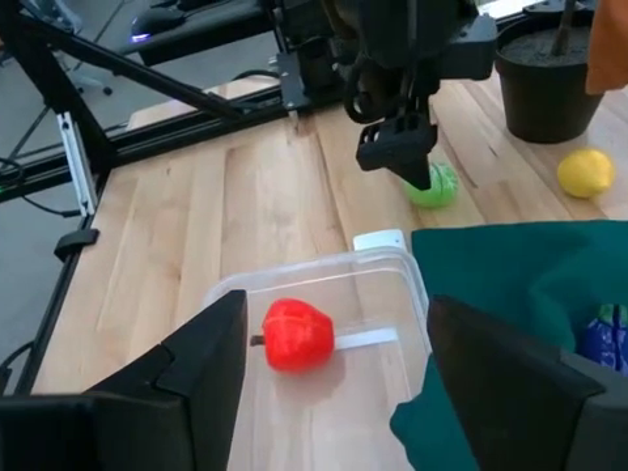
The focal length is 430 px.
<question>So how far away from us is the teal cloth in this picture?</question>
<answer>353 millimetres</answer>
<question>Which lies at a shorter distance from the camera: the lemon at pixel <586, 168> or the red tomato?</question>
<answer>the red tomato</answer>
<question>I'd like to know the distance between the red tomato at pixel <298, 331> and the lemon at pixel <586, 168>.</question>
<answer>297 millimetres</answer>
<question>Any idea how wide the red tomato is?</question>
<answer>54 millimetres</answer>
